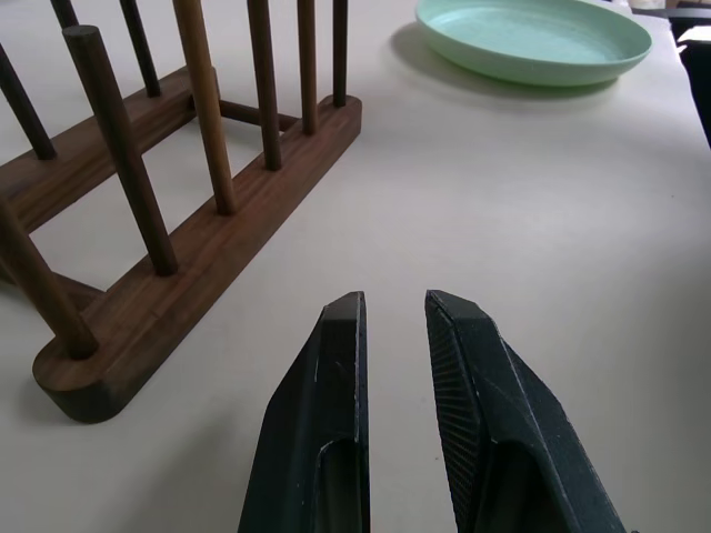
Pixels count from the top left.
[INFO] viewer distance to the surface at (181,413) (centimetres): 14.8
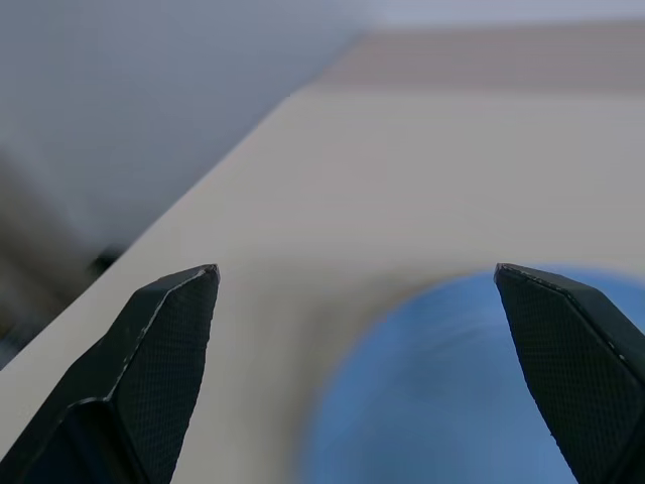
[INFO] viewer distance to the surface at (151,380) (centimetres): 6.6
